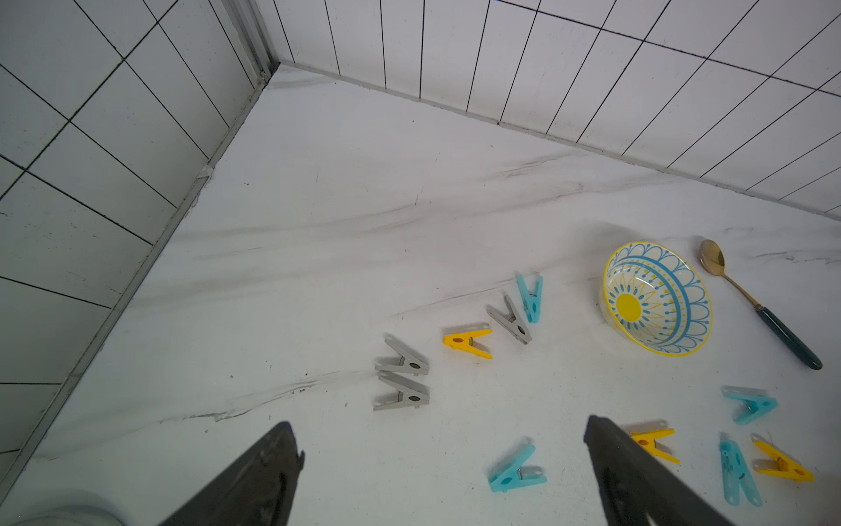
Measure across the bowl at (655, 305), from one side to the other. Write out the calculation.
Real size ≈ 10.5 cm
Edges: (634, 341), (681, 257)
Apparent size = √((681 - 634)² + (341 - 257)²) = 96 px
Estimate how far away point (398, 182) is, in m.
0.402
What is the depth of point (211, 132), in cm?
42.4
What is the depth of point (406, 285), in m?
0.350
